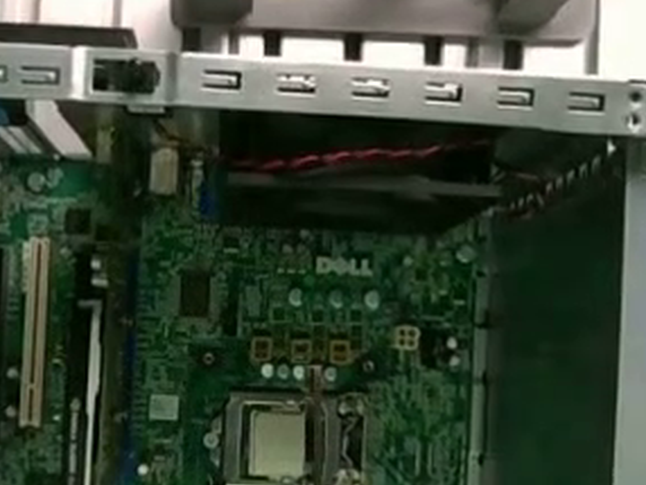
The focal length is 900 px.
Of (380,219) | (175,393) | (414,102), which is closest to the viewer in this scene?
(414,102)

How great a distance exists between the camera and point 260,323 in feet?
1.371

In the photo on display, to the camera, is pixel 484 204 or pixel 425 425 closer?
pixel 484 204

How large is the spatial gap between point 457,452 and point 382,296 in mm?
81

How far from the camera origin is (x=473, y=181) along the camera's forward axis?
0.291m

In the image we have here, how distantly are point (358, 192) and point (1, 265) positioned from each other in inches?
7.59

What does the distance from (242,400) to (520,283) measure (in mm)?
134

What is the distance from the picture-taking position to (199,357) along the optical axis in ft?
1.353

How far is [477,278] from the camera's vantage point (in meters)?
0.437

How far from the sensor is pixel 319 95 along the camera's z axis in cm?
27.2

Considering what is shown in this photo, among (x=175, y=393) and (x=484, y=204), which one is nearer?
(x=484, y=204)

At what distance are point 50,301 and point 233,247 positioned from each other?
0.088m

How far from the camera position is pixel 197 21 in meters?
0.442

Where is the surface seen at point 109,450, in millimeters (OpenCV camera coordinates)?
(-86, 84, 352)

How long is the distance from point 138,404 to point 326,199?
0.522 ft

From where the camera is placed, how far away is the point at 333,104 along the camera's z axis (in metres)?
0.272

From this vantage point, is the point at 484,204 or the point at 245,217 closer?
the point at 484,204

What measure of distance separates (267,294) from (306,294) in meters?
0.018

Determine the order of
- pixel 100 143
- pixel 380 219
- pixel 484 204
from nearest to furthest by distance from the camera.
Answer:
pixel 484 204 < pixel 380 219 < pixel 100 143

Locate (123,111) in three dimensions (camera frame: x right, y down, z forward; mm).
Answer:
(-63, -41, 286)

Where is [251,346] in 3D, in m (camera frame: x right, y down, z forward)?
(-0.033, 0.048, 0.409)

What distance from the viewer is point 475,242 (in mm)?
436

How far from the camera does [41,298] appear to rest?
0.393 m
